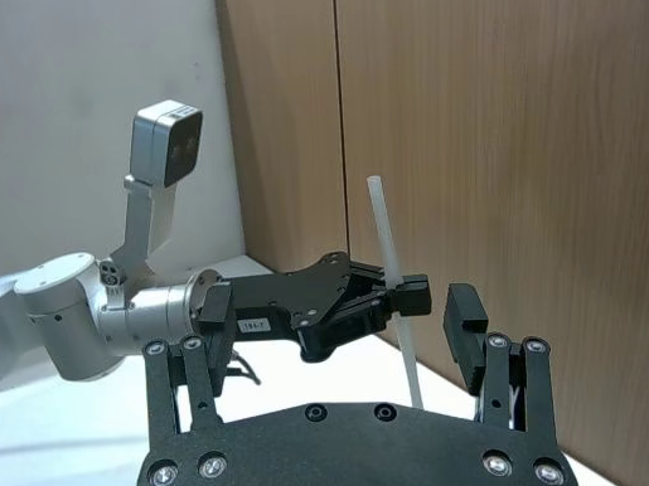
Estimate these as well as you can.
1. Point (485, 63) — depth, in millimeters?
~440 mm
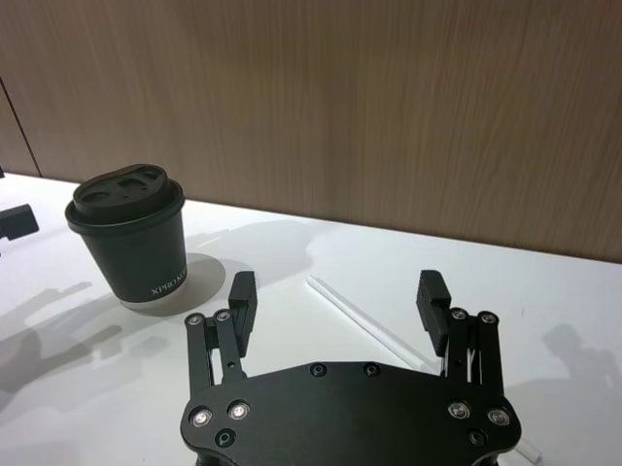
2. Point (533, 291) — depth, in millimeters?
~352 mm
